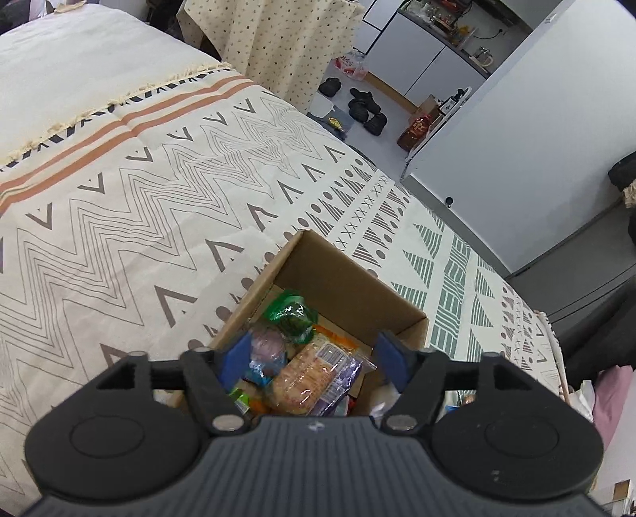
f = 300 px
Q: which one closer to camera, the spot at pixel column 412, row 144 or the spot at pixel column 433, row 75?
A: the spot at pixel column 412, row 144
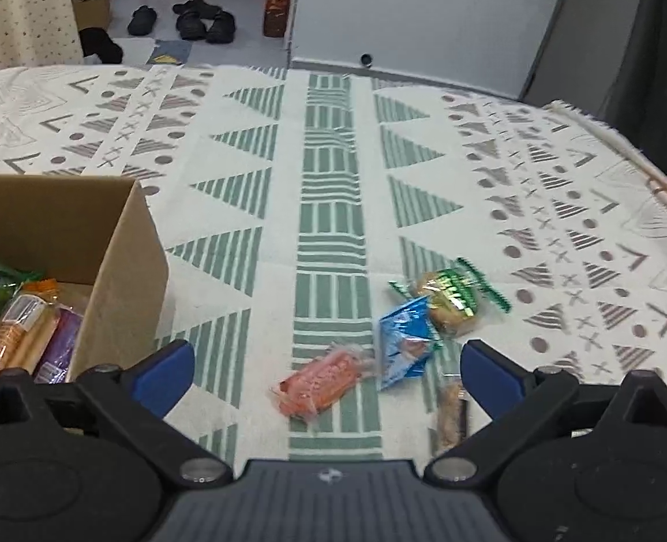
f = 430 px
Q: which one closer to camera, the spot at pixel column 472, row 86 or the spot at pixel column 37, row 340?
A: the spot at pixel column 37, row 340
